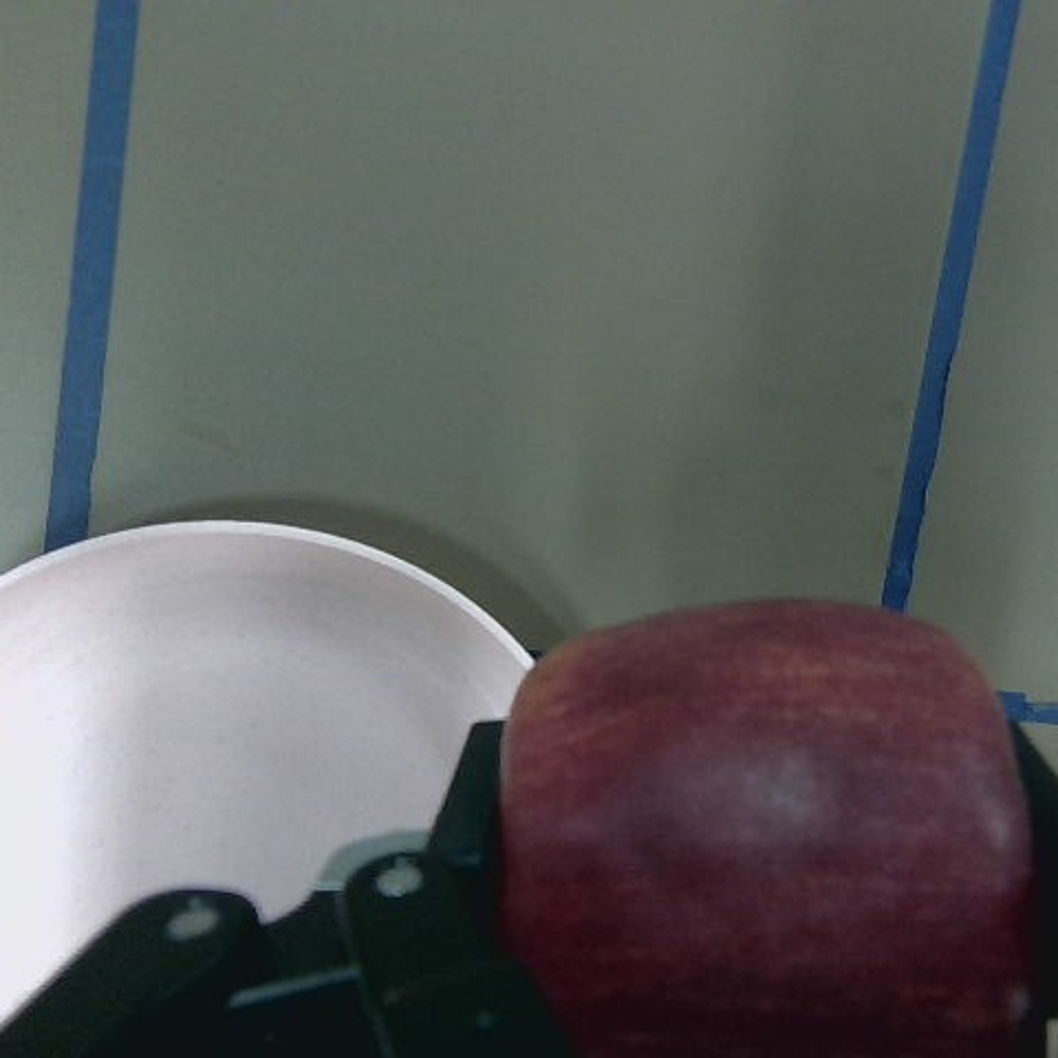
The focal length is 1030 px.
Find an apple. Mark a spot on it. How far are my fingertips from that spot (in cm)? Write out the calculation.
Where the fingertips would meet: at (744, 775), depth ≈ 15.9 cm
Apple: at (768, 821), depth ≈ 11.6 cm
Ahead = object depth − fingertip depth = 11.6 − 15.9 = -4.3 cm
Right of the fingertips ≈ 0.0 cm
Down from the fingertips ≈ -0.5 cm
Total distance = √(ahead² + right² + down²) = √((-4.3)² + 0.0² + (-0.5)²) = 4.3 cm
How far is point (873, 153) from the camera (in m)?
0.308
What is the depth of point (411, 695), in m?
0.288
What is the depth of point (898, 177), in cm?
31.1
